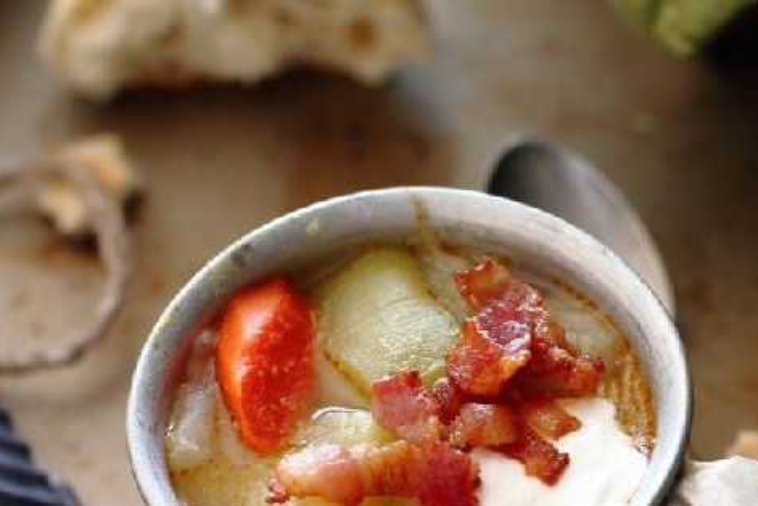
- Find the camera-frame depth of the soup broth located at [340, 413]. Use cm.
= 36.0
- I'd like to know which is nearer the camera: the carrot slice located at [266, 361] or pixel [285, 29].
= carrot slice located at [266, 361]
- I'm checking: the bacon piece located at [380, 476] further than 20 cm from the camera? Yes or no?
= yes
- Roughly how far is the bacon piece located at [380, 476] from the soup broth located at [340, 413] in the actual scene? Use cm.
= 2.1
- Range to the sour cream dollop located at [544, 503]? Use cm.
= 34.5
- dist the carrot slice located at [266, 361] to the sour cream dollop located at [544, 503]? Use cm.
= 5.4
